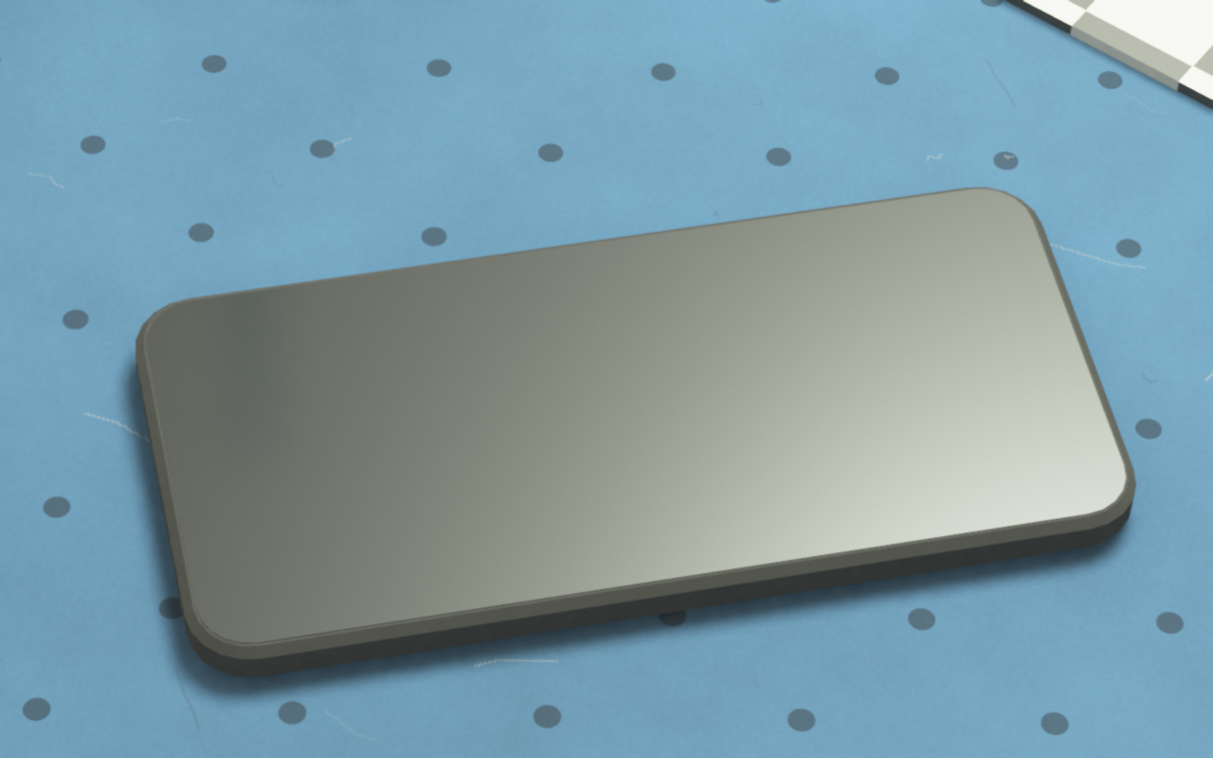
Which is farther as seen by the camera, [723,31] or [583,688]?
[723,31]

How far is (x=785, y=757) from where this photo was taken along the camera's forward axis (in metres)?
0.678

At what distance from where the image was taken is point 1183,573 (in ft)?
2.310

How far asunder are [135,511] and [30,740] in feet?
0.160

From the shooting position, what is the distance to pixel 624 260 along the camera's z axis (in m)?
0.734

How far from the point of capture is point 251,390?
0.712 metres

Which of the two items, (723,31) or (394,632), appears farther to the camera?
(723,31)

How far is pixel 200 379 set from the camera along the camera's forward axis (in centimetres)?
71.4

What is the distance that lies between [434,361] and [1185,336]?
13.2cm

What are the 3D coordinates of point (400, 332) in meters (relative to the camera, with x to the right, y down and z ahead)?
(-0.035, -0.008, 0.722)

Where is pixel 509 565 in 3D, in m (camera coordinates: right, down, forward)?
(-0.016, 0.031, 0.691)

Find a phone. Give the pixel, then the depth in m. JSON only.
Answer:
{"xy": [624, 429], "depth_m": 0.709}

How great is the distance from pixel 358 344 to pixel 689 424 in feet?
0.193

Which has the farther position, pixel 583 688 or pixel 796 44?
pixel 796 44

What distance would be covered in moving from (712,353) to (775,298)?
0.017 metres

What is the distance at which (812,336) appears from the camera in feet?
2.375

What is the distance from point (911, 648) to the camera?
0.693 m

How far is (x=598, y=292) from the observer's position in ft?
2.391
